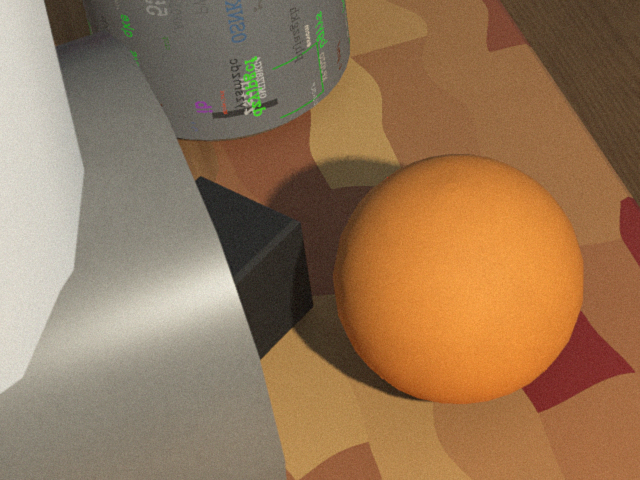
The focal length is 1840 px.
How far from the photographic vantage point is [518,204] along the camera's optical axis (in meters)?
0.468

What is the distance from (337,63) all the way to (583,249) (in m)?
0.107

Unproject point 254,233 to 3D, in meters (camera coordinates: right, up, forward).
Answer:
(-0.018, 0.002, 0.507)

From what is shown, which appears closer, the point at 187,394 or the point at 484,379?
the point at 187,394

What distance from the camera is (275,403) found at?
0.511 meters

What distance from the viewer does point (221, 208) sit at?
516 millimetres

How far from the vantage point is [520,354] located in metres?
0.468

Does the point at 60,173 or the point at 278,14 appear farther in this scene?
the point at 278,14

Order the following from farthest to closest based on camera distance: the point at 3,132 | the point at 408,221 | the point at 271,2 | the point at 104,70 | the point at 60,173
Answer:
the point at 271,2, the point at 408,221, the point at 104,70, the point at 60,173, the point at 3,132

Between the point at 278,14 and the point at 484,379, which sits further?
the point at 278,14

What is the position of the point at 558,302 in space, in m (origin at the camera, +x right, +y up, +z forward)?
(0.061, -0.016, 0.469)

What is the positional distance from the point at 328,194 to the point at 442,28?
0.287ft

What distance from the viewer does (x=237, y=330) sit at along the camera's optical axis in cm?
28.8

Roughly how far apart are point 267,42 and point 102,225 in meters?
0.283

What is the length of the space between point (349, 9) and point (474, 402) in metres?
0.198

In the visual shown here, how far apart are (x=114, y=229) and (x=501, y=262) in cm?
19.0

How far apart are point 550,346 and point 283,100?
14.7 cm

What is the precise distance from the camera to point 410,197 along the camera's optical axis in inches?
18.49

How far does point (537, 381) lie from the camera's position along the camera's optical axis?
507 mm

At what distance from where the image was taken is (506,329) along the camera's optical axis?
46.2 centimetres

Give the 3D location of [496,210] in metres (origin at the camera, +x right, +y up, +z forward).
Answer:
(0.045, 0.007, 0.464)

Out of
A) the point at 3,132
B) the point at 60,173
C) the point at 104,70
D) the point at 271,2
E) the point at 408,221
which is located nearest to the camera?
the point at 3,132

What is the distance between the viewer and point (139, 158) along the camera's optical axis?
0.953 feet
